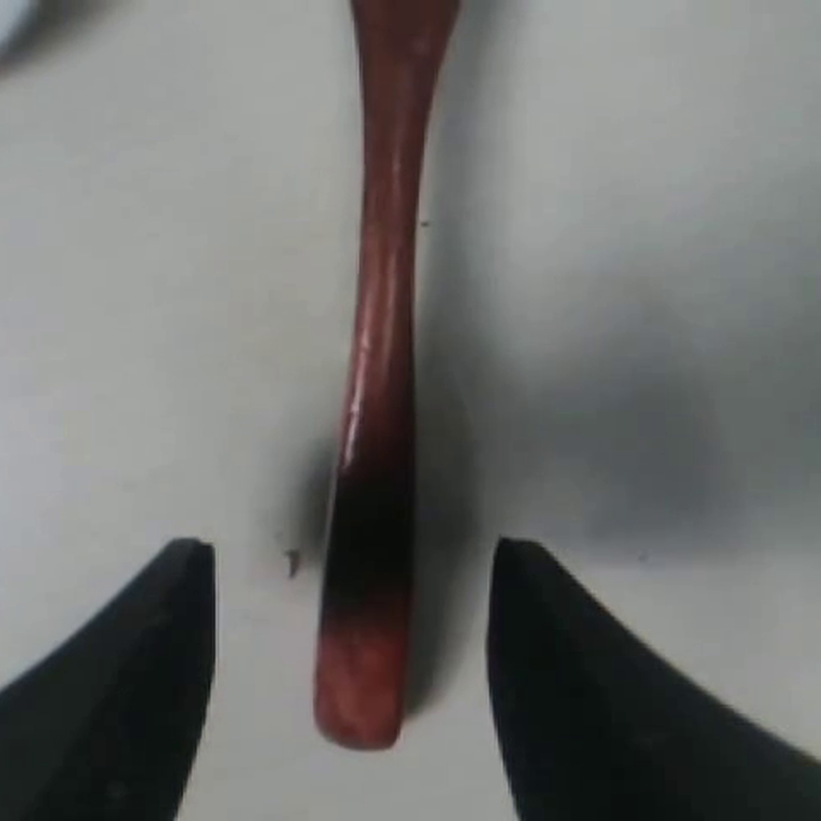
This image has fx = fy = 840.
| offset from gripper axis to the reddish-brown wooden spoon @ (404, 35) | 0.7 centimetres right, 7.5 centimetres up |
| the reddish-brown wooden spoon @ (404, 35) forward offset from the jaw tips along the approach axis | 2.5 centimetres |
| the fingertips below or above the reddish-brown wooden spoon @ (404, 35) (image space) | below |
